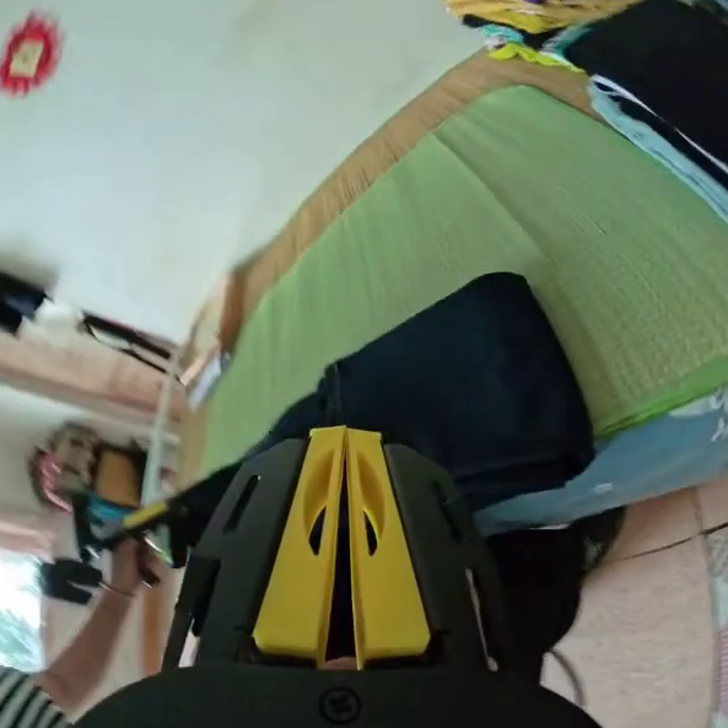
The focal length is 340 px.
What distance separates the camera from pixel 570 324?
0.229 metres

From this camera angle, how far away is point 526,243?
0.932 feet

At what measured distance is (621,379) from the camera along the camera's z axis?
186mm

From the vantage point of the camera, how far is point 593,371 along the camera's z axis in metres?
0.199

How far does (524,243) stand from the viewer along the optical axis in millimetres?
285

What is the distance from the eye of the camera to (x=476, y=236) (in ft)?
1.075
